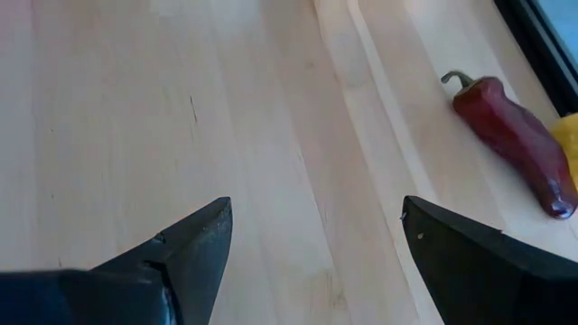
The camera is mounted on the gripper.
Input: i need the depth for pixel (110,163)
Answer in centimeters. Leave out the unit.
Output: 21.0
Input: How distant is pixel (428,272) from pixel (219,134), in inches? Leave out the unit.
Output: 6.9
